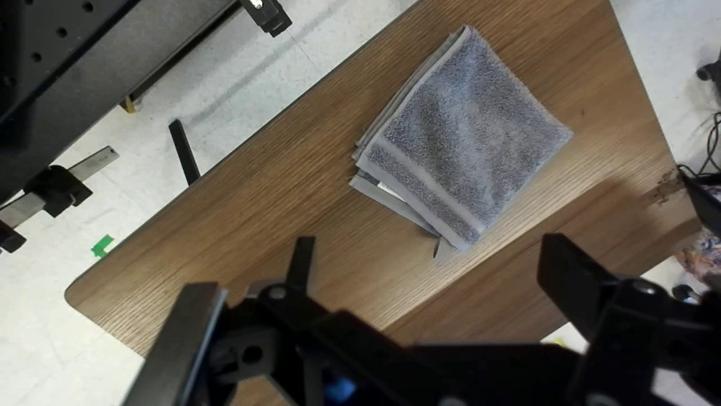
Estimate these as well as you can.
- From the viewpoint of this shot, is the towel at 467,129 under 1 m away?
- Yes
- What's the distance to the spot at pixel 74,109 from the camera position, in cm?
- Approx. 32.4 cm
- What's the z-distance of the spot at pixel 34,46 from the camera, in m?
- Approx. 0.289 m
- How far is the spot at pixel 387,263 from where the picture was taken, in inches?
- Approx. 19.5 in
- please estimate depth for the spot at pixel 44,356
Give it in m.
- Approx. 1.374 m
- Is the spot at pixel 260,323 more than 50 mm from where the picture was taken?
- Yes
